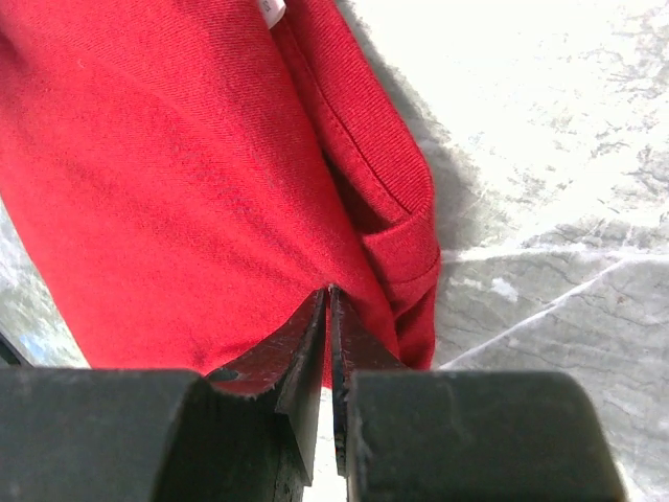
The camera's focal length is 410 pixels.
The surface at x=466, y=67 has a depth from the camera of 0.107 metres.
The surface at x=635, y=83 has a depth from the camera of 0.090 metres.
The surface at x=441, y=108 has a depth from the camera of 0.114 metres.
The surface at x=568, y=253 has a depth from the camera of 0.111 metres.
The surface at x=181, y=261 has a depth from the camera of 0.171 metres.
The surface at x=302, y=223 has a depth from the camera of 0.123 metres.
